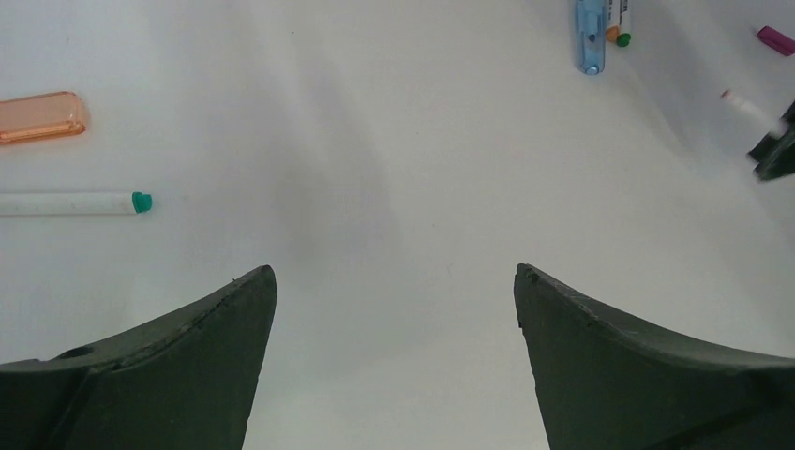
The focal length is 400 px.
### To extend this photo's scene beyond the gripper, continuing away from the light blue cap located at 590,36, should I add canvas on the left or right edge? Answer in JSON.
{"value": "left"}

### Suppose the frame gets spun around a half turn. Would the orange pen cap located at 39,116 then be to the right or left of the light blue cap located at 590,36? Answer in JSON.
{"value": "right"}

